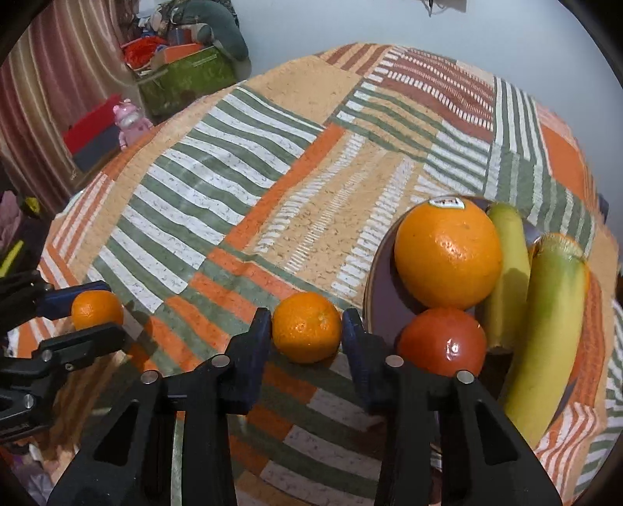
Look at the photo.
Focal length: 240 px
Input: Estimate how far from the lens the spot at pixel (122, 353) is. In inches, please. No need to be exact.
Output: Approx. 5 in.
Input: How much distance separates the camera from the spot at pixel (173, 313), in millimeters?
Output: Approx. 142 mm.
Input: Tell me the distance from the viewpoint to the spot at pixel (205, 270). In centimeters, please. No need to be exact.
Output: Approx. 16 cm.
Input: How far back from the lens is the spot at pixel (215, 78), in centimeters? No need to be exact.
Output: Approx. 101 cm.
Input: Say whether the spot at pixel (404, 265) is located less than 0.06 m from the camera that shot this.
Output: No.
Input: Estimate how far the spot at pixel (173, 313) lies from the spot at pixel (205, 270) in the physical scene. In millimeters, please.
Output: Approx. 40 mm.
